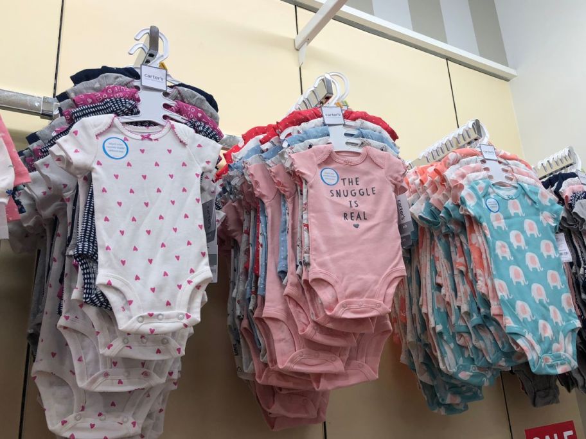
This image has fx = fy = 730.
**So how far away from us is the price tag at [213, 258] in this picture? (Unit: metres) Answer in a sentence.**
In camera coordinates, the price tag at [213, 258] has a depth of 1.24 metres.

**Depth estimate for the white hanger at [152, 95], please. (Unit: metres) Answer in a sentence.**
The white hanger at [152, 95] sits 1.24 metres from the camera.

**How much is the distance from point [559, 291] to the white onesie with pink hearts at [144, 217]? (Unit: metres) Answer in a sentence.**
Measured in 3D, the distance from point [559, 291] to the white onesie with pink hearts at [144, 217] is 0.84 metres.

**how far away is the onesie sleeve at [76, 149] from the camera in this shot
(Unit: metres) Answer in a sentence.**
The camera's distance to the onesie sleeve at [76, 149] comes out to 1.13 metres.

**is the camera less than 3 metres away from the white onesie with pink hearts at [144, 217]
(yes/no)**
yes

